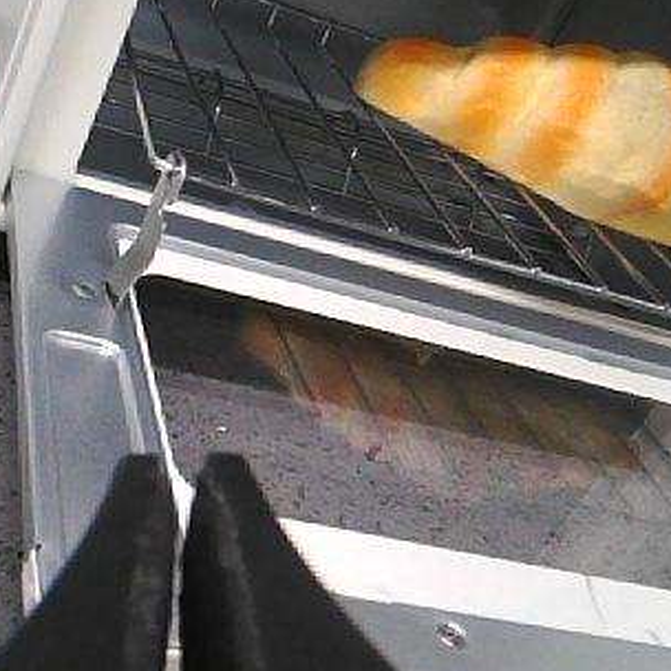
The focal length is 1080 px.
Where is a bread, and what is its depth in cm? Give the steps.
Location: (605, 131)
Endpoints: (560, 204), (611, 51)
Span in pixels = √((611 − 560)² + (204 − 51)²) = 161 px
Actual span ≈ 5.1 cm
Depth = focal length × actual span ÷ span in pixels = 1080 × 5.1 ÷ 161 = 34.2 cm
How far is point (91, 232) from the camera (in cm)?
29.2
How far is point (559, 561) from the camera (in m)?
0.30
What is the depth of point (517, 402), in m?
0.38
